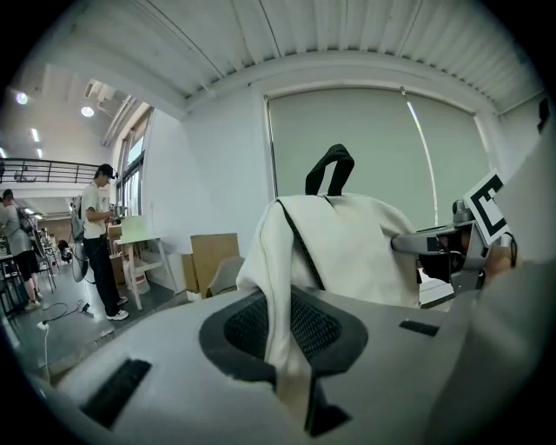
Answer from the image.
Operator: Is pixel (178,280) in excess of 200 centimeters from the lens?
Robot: No
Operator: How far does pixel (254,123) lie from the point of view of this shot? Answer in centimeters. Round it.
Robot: 108 centimeters
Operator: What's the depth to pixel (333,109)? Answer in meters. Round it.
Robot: 1.09 meters
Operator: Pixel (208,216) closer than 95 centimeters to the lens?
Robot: No
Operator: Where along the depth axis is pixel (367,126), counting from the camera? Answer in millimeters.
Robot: 1027 millimeters
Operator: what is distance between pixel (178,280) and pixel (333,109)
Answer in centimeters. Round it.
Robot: 269 centimeters
